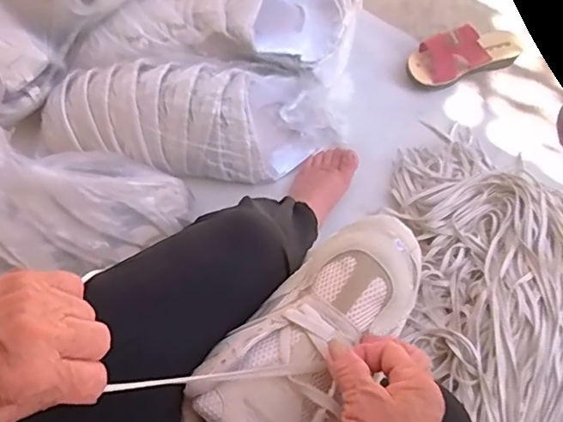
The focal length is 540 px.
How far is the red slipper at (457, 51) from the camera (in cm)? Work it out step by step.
Edges: (408, 72), (516, 37)
Physical span across the line of sight ≈ 20.6 cm
Span in the image = √((516 − 408)² + (72 − 37)²) = 114 px
Depth = focal length × physical span ÷ span in the image = 540 × 20.6 ÷ 114 = 97.6 cm
